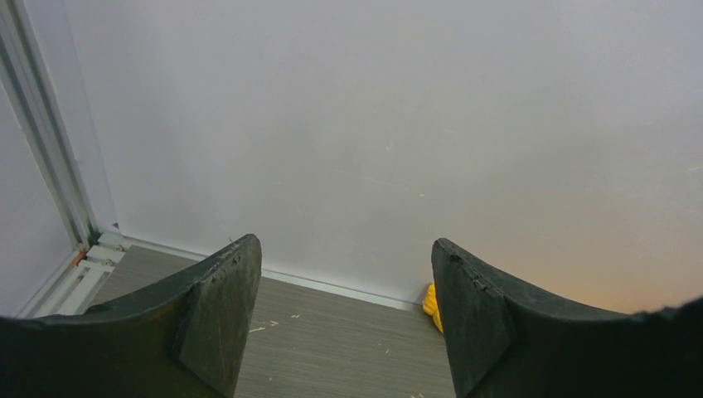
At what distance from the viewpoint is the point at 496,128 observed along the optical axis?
40.7cm

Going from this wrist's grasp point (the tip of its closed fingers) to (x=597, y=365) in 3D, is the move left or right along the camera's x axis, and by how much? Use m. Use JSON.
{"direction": "right", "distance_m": 0.039}

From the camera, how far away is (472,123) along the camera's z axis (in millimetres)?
406

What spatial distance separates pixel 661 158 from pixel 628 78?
0.123m

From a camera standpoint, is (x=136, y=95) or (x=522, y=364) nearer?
(x=522, y=364)

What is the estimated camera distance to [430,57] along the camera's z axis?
363 millimetres

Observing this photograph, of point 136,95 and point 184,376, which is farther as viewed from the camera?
point 136,95

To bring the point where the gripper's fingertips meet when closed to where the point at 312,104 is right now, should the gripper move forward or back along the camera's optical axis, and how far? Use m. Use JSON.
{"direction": "forward", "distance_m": 0.258}

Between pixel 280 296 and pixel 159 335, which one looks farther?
pixel 280 296

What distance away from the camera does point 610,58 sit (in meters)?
0.347

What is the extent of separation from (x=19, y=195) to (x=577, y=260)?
0.770 meters

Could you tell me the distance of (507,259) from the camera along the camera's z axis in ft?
1.806

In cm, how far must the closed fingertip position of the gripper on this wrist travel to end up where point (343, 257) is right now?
43.6

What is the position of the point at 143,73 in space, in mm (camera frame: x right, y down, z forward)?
(-234, -144, 399)

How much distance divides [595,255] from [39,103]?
29.94 inches

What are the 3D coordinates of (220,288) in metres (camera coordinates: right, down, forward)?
(-0.038, 0.025, 0.104)

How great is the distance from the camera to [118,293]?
0.511 meters

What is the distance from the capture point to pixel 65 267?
54.0 centimetres

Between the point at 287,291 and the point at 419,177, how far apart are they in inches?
11.36

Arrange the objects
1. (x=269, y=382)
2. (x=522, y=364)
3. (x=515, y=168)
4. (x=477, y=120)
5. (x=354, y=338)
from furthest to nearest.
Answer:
(x=354, y=338) > (x=269, y=382) > (x=515, y=168) > (x=477, y=120) > (x=522, y=364)

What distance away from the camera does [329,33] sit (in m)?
0.357

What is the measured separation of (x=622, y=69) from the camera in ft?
1.157

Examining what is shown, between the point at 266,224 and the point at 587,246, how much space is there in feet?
1.556

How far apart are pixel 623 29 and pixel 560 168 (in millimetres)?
159

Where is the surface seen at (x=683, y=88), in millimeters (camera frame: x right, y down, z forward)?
(336, -114, 359)

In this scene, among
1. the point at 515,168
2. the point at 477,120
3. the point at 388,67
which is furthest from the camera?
the point at 515,168

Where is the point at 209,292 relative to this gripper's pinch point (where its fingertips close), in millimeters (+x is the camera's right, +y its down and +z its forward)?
(-36, 7, -53)
